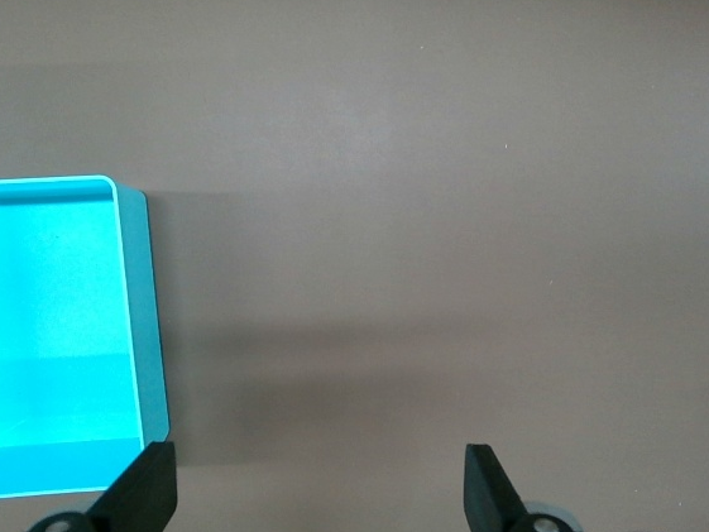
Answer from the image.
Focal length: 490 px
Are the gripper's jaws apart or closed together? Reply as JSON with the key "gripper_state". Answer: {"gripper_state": "apart"}
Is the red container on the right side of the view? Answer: No, it's blue and on the left.
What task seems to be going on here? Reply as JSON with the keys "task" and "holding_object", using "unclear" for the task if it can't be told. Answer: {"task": "unclear", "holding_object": false}
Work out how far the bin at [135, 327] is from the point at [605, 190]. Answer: 55.7cm
